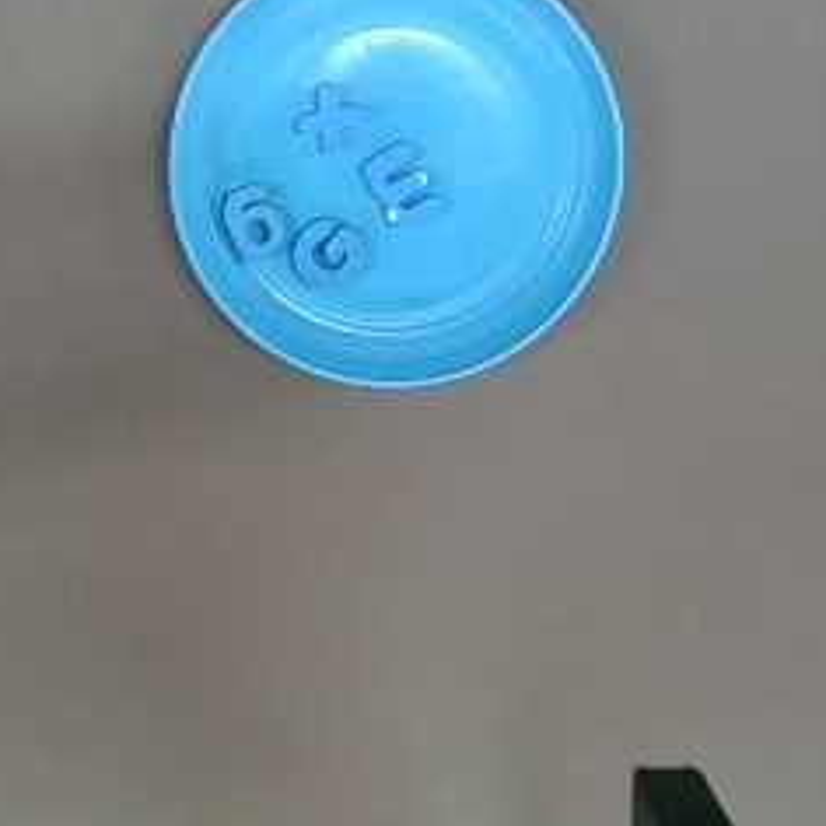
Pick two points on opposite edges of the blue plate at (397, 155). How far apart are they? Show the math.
Real span ≈ 19.5 cm
Edge pixels: (198, 63), (596, 262)
Span in the image = √((596 − 198)² + (262 − 63)²) = 445 px
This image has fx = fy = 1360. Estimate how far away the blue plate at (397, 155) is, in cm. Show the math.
Distance from the camera = focal length × real span ÷ span in the image = 1360 × 19.5 ÷ 445 = 59.6 cm
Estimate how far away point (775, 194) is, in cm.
61.5
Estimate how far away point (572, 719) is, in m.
0.693
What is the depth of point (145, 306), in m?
0.628
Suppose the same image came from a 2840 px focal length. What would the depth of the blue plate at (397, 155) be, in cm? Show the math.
Distance from the camera = focal length × real span ÷ span in the image = 2840 × 19.5 ÷ 445 = 124.4 cm
